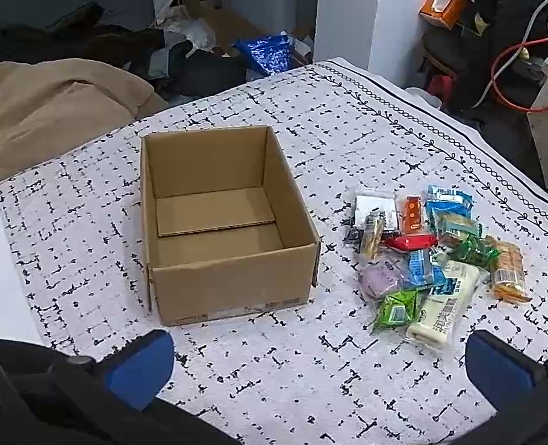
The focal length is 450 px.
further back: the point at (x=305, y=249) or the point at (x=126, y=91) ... The point at (x=126, y=91).
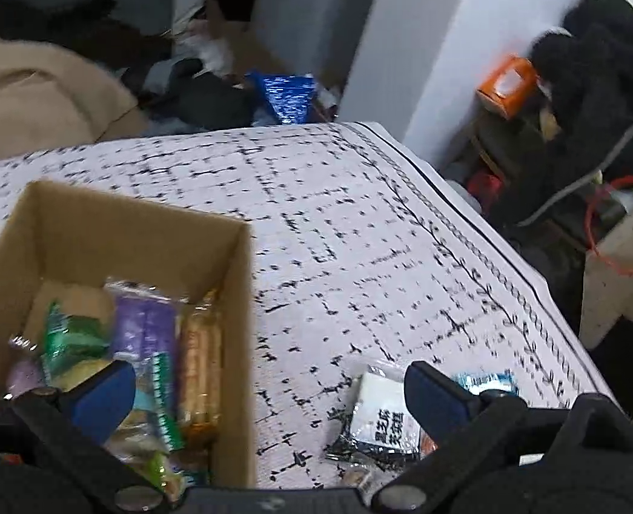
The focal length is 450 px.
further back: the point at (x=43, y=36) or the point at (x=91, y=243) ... The point at (x=43, y=36).
